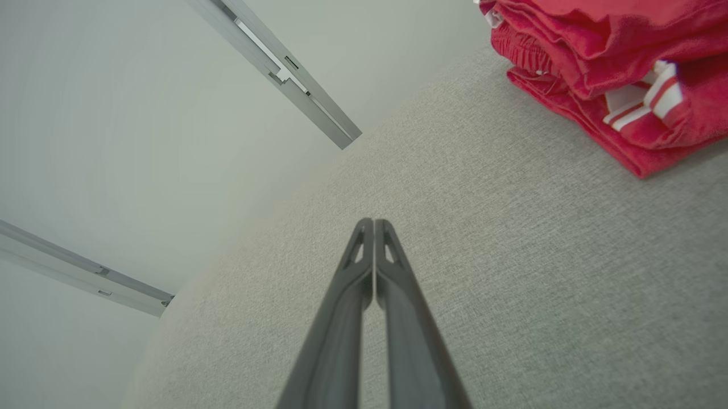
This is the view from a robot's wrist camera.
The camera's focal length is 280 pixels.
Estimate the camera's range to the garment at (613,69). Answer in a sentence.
The garment at (613,69) is at a depth of 13.9 centimetres.

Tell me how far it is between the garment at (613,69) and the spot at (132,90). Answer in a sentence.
The distance from the garment at (613,69) to the spot at (132,90) is 86.7 centimetres.

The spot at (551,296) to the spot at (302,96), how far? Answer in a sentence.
The segment joining the spot at (551,296) and the spot at (302,96) has a length of 67.0 centimetres.

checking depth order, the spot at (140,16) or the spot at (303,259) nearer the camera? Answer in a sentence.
In this photo, of the spot at (140,16) and the spot at (303,259), the one closer to the camera is the spot at (303,259).

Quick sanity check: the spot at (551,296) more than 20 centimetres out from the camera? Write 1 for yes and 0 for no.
0

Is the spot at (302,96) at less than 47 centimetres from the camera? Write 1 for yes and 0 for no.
0

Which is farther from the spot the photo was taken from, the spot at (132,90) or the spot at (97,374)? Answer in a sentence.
Of the spot at (132,90) and the spot at (97,374), the camera is farther from the spot at (97,374).

